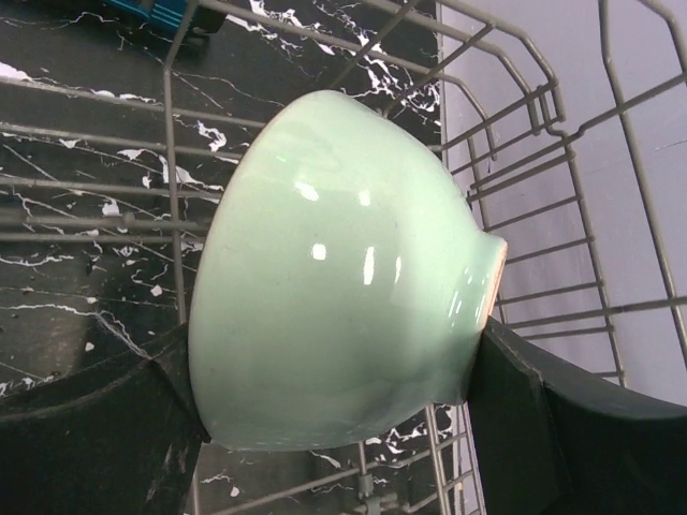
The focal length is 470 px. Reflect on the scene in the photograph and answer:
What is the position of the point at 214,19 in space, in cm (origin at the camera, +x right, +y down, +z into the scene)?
(-9.5, -17.5, 34.8)

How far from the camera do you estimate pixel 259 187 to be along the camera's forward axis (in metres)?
0.102

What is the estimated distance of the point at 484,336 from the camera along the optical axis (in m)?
0.116

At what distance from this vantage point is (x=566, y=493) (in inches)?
2.72

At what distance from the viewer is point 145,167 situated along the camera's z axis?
0.310 metres

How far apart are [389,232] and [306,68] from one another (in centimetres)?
33.9

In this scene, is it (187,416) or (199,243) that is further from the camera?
(199,243)

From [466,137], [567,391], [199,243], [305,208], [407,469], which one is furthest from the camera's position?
[466,137]

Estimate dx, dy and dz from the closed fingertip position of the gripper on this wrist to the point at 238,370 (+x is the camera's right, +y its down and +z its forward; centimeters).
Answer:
(-2.4, 0.7, -4.2)

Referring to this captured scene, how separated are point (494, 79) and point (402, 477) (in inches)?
15.18

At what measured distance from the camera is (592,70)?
37.9cm

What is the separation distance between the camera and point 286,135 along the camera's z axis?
0.353ft

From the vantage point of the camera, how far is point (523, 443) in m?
0.088

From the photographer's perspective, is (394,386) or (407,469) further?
(407,469)

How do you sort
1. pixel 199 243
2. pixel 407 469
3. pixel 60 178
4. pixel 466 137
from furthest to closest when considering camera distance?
pixel 466 137 → pixel 407 469 → pixel 199 243 → pixel 60 178

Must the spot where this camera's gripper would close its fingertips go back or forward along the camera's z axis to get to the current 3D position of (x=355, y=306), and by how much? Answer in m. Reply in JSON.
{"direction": "back", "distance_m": 0.044}

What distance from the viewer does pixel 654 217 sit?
0.297 meters

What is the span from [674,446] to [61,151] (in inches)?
12.79

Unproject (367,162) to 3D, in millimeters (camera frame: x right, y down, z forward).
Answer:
(6, -22, 110)

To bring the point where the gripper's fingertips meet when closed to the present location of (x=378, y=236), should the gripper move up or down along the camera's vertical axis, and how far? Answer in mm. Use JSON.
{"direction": "up", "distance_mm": 24}

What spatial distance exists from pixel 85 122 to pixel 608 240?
372 millimetres

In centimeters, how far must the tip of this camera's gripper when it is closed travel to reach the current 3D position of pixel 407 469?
27.1

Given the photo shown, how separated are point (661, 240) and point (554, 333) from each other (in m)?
0.094

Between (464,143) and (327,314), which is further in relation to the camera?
(464,143)

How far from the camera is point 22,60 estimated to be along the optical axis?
0.286 meters

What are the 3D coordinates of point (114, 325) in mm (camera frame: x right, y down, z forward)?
(-135, 40, 280)

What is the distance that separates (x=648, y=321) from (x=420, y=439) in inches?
7.71
